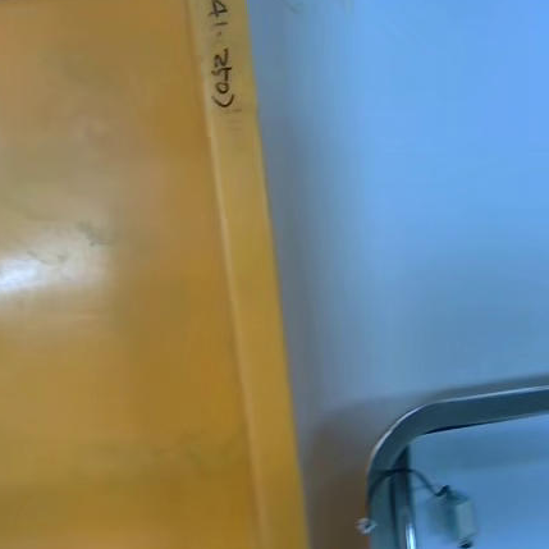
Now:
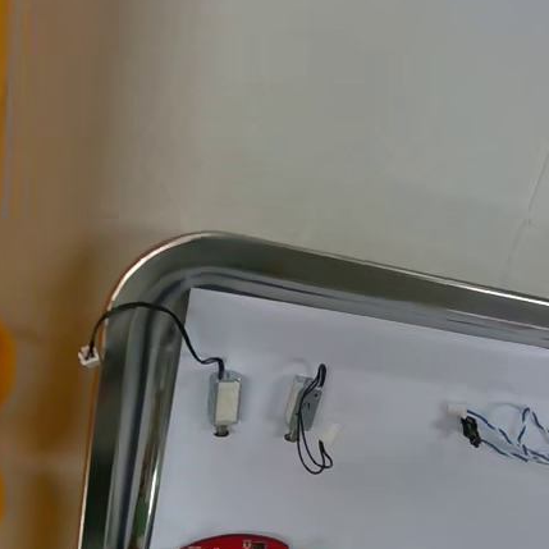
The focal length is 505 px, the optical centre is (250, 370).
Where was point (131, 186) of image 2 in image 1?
[342, 378]
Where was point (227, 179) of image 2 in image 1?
[413, 348]
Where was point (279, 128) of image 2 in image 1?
[443, 298]
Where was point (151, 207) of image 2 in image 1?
[361, 388]
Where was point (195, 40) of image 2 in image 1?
[362, 262]
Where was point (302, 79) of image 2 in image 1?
[451, 257]
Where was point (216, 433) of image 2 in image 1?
[461, 546]
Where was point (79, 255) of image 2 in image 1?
[316, 440]
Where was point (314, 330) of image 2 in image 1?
[517, 438]
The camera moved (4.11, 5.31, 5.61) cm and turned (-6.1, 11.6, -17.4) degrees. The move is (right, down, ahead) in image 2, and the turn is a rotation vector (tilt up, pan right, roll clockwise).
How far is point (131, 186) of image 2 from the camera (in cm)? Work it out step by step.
Same point in image 1: (342, 378)
Lens distortion: small
With the camera's turn undone = (342, 378) rotated by (6.1, -11.6, 17.4) degrees = (242, 337)
Shift in y = 337 − 186 = 151 px
Pixels from centre = 337 − 370 = -33 px
Depth = (focal length × move down − pixels from centre × move ahead) / shift = (505 × 5.31 − (-33) × 5.61) / 151 = (2681.55 − (-185.13)) / 151 = 2866.68 / 151 = 19.0 cm
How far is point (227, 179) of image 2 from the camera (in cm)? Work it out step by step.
Same point in image 1: (413, 348)
Lens distortion: small
With the camera's turn undone = (413, 348) rotated by (6.1, -11.6, 17.4) degrees = (315, 330)
Shift in y = 330 − 179 = 151 px
Pixels from centre = 330 − 370 = -40 px
Depth = (focal length × move down − pixels from centre × move ahead) / shift = (505 × 5.31 − (-40) × 5.61) / 151 = (2681.55 − (-224.4)) / 151 = 2905.95 / 151 = 19.2 cm
